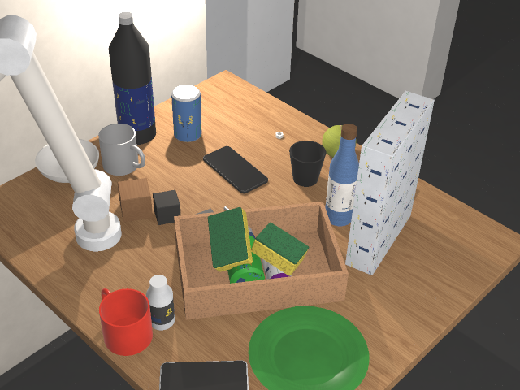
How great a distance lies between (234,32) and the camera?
9.381 feet

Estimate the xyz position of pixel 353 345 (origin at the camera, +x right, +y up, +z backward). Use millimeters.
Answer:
(166, -266, -1362)

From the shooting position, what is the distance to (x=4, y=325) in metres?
2.04

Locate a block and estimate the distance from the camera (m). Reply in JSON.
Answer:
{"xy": [166, 206], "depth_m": 1.570}

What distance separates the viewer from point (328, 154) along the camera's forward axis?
176.2 cm

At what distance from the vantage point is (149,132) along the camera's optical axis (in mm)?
1797

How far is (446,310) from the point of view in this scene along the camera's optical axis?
1.44 meters

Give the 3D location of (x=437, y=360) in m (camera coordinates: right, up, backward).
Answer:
(0.505, -0.471, -2.194)

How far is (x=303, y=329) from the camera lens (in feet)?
4.58

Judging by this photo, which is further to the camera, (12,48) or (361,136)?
(361,136)

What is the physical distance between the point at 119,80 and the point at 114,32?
19.4cm

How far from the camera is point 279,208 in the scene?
153.4 cm

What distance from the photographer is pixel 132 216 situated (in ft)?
5.23

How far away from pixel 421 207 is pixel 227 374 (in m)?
0.60

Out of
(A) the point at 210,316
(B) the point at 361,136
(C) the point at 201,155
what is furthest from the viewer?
(B) the point at 361,136

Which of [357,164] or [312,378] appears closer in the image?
[312,378]

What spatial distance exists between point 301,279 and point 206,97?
722 millimetres

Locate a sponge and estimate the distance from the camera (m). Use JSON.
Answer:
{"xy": [229, 239], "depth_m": 1.434}

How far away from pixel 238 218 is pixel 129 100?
17.70 inches
